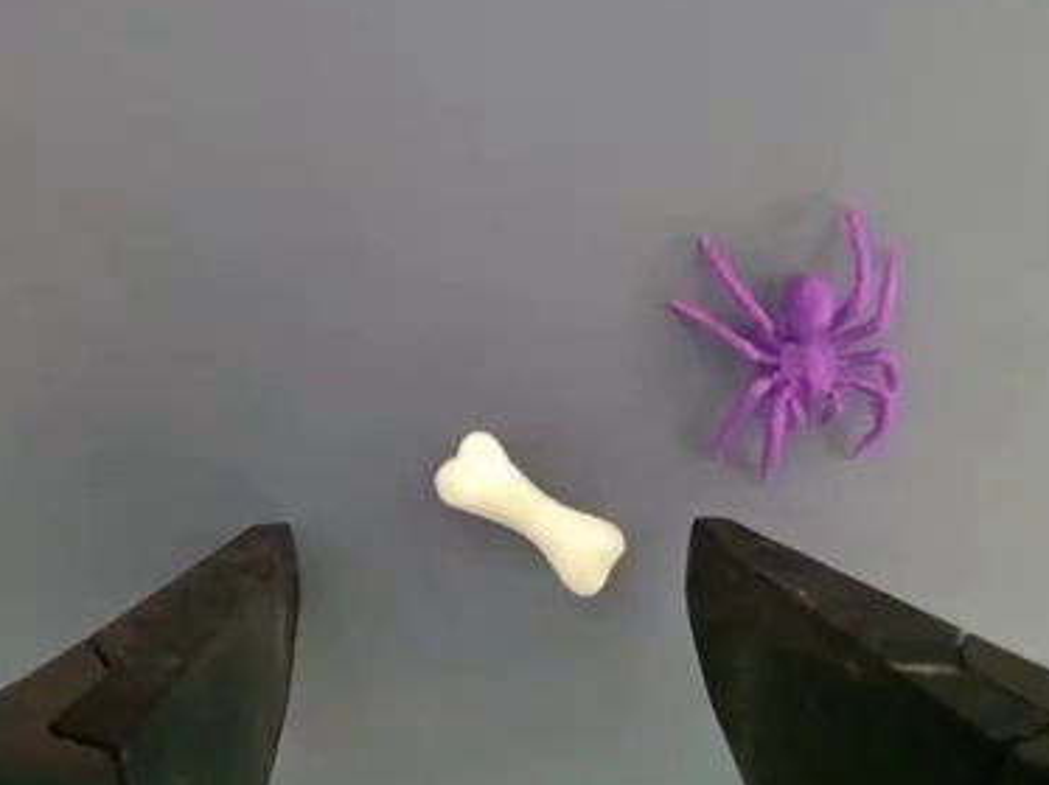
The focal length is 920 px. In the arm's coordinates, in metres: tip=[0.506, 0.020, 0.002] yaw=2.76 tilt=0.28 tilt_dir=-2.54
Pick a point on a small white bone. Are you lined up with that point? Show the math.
Small white bone: pixel (486, 489)
Spot straight below the gripper: (476, 570)
Offset right in the picture: about 0.000 m
Offset up in the picture: about 0.011 m
Picture right, in the arm's axes = (cos(yaw), sin(yaw)) = (cos(2.76), sin(2.76)) = (-0.928, 0.372)
Picture up, in the arm's axes = (-sin(yaw), cos(yaw)) = (-0.372, -0.928)
Move = offset right * picture right + offset up * picture up = 0.000 * (-0.928, 0.372) + 0.011 * (-0.372, -0.928) = (-0.004, -0.010) m
Goal = tip + move = (0.506, 0.020) + (-0.004, -0.010) = (0.502, 0.010) m
Distance to move = sqrt((-0.004)^2 + (-0.010)^2) = 0.011 m
Lined up (within 0.02 m)? 0.011 < 0.02, so yes
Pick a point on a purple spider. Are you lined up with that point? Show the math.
Purple spider: pixel (803, 357)
Spot straight below the gripper: (476, 570)
Offset right in the picture: about 0.039 m
Offset up in the picture: about 0.025 m
Picture right, in the arm's axes = (cos(yaw), sin(yaw)) = (cos(2.76), sin(2.76)) = (-0.928, 0.372)
Picture up, in the arm's axes = (-sin(yaw), cos(yaw)) = (-0.372, -0.928)
Move = offset right * picture right + offset up * picture up = 0.039 * (-0.928, 0.372) + 0.025 * (-0.372, -0.928) = (-0.045, -0.009) m
Goal = tip + move = (0.506, 0.020) + (-0.045, -0.009) = (0.461, 0.011) m
Distance to move = sqrt((-0.045)^2 + (-0.009)^2) = 0.046 m
Lined up (within 0.02 m)? 0.046 >= 0.02, so no
